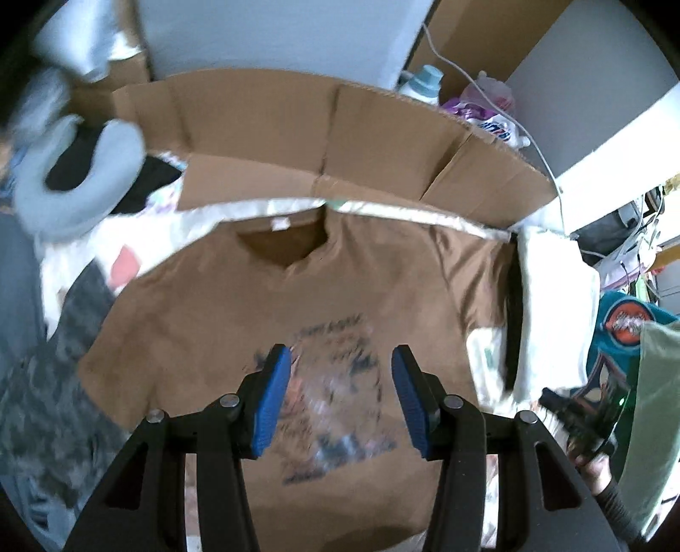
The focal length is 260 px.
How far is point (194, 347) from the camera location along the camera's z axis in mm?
305

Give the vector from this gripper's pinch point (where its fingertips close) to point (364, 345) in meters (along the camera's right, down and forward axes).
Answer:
(0.040, 0.063, 0.280)

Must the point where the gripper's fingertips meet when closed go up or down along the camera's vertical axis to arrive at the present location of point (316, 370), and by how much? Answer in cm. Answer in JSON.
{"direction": "down", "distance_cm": 9.3}

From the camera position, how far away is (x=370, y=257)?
45.1cm

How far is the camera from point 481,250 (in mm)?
514

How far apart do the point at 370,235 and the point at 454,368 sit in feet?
1.009

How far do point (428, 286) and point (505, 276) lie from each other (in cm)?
20.9

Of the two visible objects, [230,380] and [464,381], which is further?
[464,381]

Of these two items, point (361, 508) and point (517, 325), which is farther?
point (517, 325)

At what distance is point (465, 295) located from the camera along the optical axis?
50.2 cm

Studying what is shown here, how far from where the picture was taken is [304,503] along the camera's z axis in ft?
1.017

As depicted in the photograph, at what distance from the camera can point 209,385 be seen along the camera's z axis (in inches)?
11.86

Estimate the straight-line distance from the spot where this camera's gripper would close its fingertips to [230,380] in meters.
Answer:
0.254

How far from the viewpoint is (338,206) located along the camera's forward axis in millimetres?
455

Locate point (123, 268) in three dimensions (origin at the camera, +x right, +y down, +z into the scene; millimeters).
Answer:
(-361, -27, 328)

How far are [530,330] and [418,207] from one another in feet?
1.158

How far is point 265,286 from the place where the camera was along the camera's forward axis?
1.243 ft

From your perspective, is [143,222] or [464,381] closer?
[143,222]

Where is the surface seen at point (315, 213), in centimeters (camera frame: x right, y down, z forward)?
(-4.2, -12.3, 44.2)

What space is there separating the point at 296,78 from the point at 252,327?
0.351m

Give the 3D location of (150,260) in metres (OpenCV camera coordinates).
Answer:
(-0.314, -0.041, 0.350)

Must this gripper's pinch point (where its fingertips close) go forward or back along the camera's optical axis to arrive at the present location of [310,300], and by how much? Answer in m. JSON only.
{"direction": "forward", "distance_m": 0.268}

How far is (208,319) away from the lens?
32.5 cm

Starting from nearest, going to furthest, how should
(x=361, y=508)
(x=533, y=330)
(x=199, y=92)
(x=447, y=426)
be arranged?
1. (x=447, y=426)
2. (x=199, y=92)
3. (x=361, y=508)
4. (x=533, y=330)

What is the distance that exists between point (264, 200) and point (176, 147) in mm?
225

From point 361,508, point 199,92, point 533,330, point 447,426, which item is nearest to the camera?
point 447,426

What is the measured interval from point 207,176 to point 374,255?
1.137 ft
